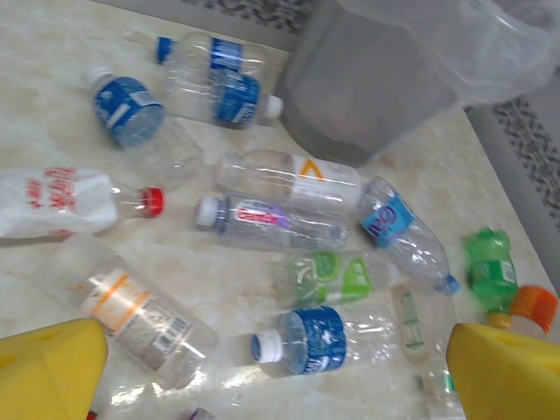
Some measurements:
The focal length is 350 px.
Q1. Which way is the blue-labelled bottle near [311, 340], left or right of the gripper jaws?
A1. right

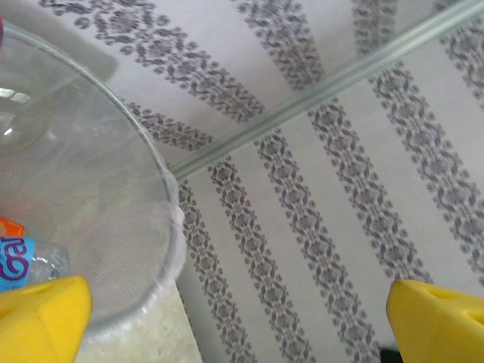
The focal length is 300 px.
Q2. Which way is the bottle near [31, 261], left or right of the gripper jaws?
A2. left

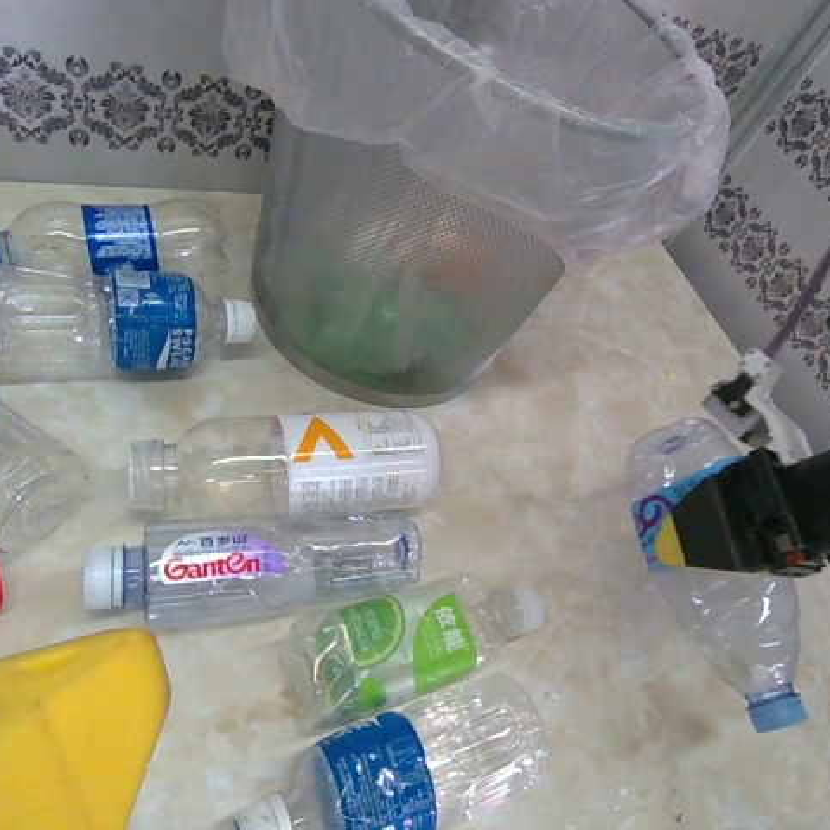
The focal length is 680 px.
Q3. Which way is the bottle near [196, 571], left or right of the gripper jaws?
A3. left

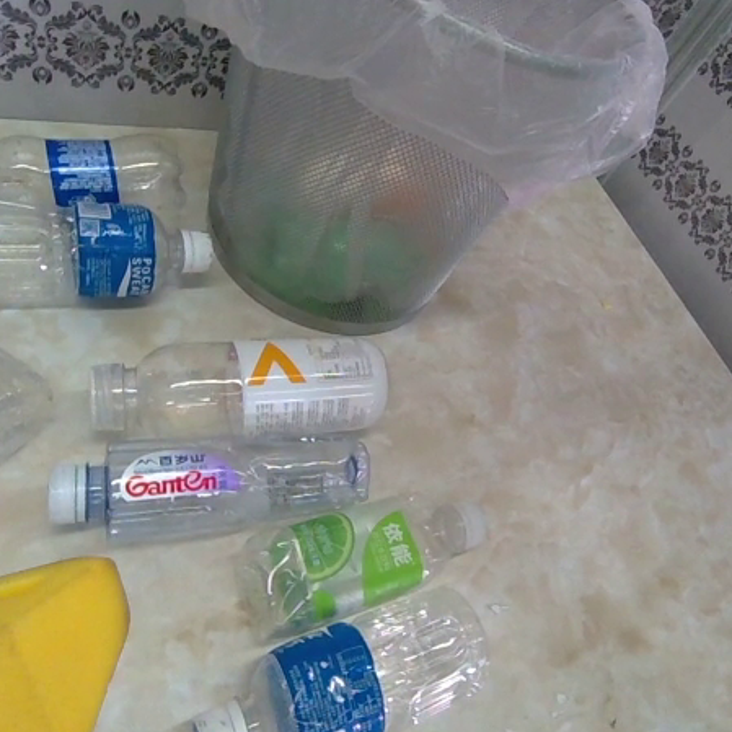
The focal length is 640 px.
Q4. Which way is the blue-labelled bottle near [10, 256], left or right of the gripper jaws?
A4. left

